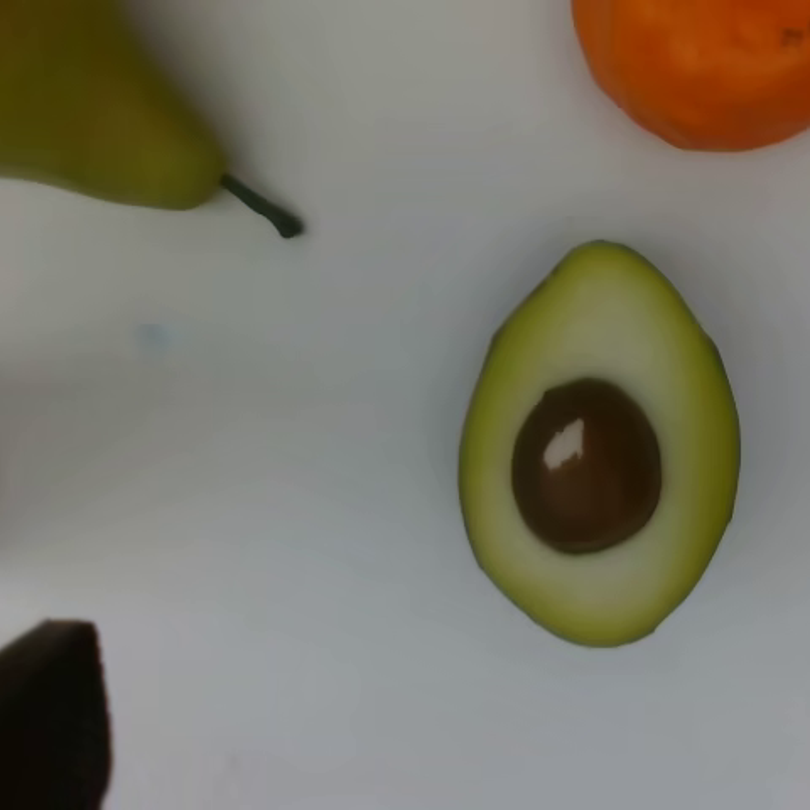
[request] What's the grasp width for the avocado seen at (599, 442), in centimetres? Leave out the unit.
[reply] 8
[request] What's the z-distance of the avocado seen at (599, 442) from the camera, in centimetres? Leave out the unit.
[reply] 23
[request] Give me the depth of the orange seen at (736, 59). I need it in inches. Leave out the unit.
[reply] 9
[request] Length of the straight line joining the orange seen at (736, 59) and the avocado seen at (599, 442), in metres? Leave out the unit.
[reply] 0.09
